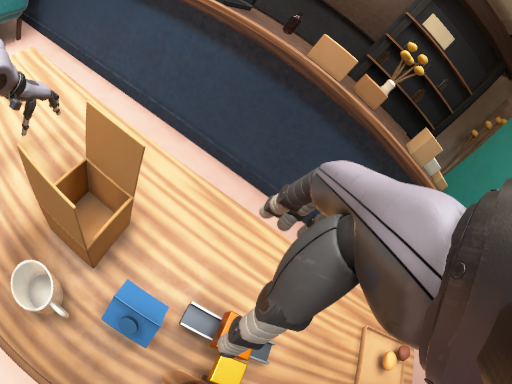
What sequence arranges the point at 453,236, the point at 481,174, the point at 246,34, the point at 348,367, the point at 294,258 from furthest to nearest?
1. the point at 481,174
2. the point at 246,34
3. the point at 348,367
4. the point at 294,258
5. the point at 453,236

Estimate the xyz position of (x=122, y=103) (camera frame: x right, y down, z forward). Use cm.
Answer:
(-122.2, -81.0, 174.7)

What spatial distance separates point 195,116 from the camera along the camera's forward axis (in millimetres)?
1810

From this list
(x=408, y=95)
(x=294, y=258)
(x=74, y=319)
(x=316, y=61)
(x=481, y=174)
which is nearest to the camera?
(x=294, y=258)

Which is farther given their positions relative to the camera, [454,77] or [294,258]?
[454,77]

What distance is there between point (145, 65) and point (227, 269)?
6.113 feet

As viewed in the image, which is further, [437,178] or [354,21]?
[354,21]

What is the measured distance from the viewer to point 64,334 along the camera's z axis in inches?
11.87

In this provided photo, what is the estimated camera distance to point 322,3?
1921 mm

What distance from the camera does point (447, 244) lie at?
3.9 centimetres

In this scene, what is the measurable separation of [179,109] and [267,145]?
823 mm

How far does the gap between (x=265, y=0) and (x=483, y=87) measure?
2908 millimetres

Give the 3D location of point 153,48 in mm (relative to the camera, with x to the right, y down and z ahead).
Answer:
(-841, -1178, 1497)

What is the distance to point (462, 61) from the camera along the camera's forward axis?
1609 mm

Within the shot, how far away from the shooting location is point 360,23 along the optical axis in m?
1.891

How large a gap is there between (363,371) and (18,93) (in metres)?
1.326

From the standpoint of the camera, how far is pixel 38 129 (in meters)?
0.487

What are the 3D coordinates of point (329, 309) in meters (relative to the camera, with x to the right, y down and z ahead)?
(0.266, 0.425, 0.726)

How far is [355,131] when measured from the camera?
1.472 meters

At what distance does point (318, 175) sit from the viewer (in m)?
0.116

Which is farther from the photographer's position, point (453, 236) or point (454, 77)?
point (454, 77)

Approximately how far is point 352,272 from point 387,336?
3.562ft

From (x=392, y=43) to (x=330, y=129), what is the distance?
163.9cm
